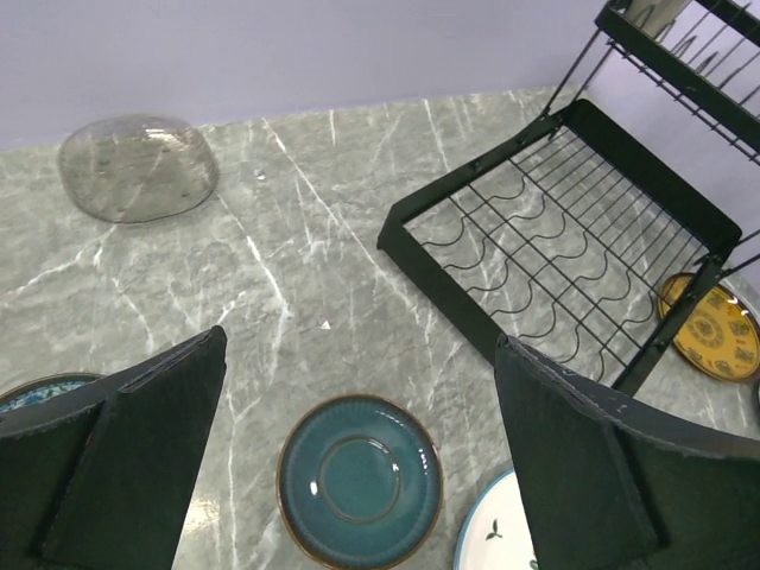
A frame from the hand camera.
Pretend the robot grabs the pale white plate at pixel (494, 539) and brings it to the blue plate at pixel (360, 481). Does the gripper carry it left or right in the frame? left
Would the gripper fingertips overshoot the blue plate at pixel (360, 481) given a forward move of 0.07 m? Yes.
